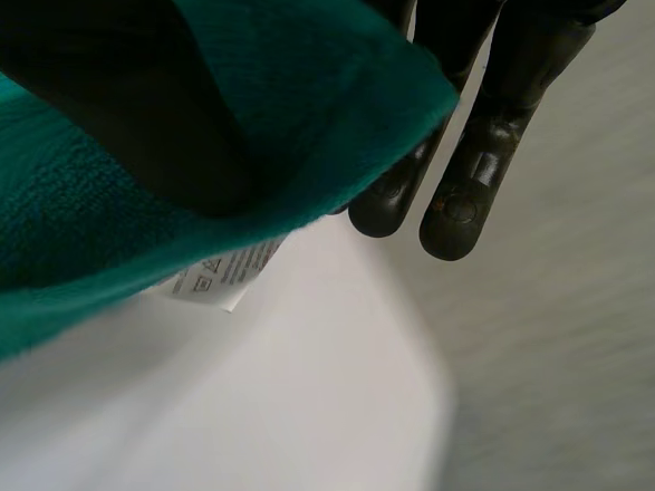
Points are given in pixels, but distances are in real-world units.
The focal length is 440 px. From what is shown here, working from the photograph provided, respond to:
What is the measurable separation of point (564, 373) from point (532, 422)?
0.09m

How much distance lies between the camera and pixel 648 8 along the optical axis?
0.46 m

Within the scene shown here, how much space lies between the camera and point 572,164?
0.53 meters

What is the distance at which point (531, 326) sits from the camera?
1.967 ft

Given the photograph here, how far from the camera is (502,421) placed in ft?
2.16

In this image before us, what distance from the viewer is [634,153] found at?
49.9 centimetres

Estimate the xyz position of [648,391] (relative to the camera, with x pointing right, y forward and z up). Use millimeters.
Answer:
(405, 563, -184)

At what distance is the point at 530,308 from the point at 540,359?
0.08 metres

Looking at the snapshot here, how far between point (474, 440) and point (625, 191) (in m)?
0.42

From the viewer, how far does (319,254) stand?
0.54 meters

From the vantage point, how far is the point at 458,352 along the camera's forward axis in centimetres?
65.6

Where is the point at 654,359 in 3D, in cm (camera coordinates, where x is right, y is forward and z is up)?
(40.3, 55.0, -14.1)

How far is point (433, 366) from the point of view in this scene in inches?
24.63

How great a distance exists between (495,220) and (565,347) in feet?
0.64

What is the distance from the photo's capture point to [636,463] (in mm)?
594

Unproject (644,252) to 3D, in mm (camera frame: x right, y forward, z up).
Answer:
(370, 521, -8)

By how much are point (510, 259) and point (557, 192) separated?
4.01 inches

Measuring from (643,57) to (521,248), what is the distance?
9.54 inches
